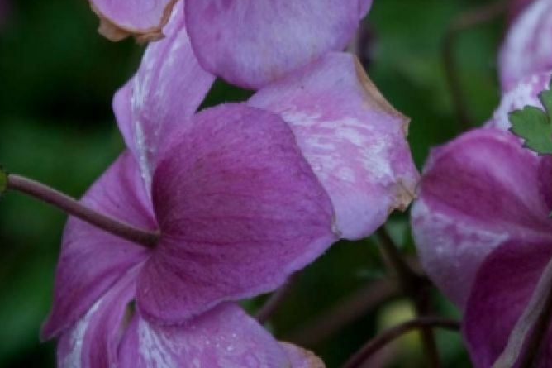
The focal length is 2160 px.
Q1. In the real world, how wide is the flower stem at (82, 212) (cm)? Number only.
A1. 0.2

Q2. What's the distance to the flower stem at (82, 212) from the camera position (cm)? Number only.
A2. 26.2

